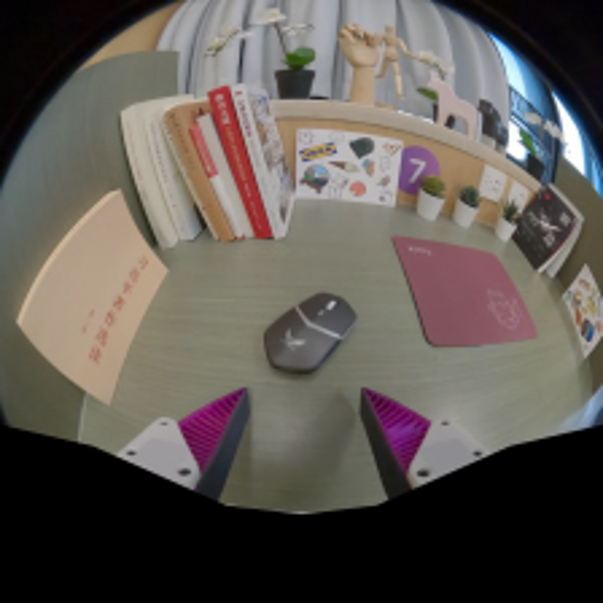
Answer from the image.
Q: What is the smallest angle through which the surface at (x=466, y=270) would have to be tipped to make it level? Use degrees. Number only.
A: 1
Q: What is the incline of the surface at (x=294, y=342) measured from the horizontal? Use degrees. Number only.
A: 13
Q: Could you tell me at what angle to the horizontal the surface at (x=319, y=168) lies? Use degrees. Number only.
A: 81
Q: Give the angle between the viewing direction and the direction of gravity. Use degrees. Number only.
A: 40
